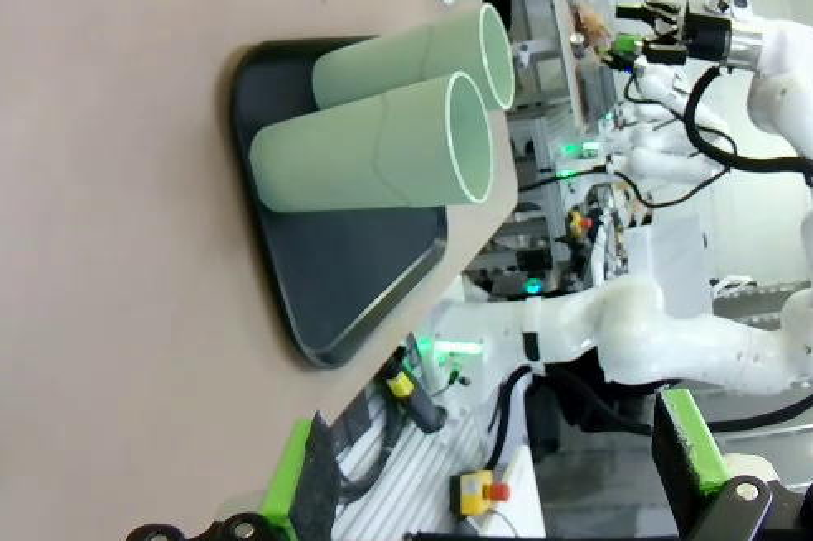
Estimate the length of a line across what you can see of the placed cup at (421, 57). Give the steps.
Physical size ≈ 16.5 cm
Edge pixels: (320, 57), (510, 57)
Size in pixels = 510 - 320 = 190 px
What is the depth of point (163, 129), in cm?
33.9
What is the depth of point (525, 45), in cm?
221.7
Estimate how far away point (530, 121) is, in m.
2.401
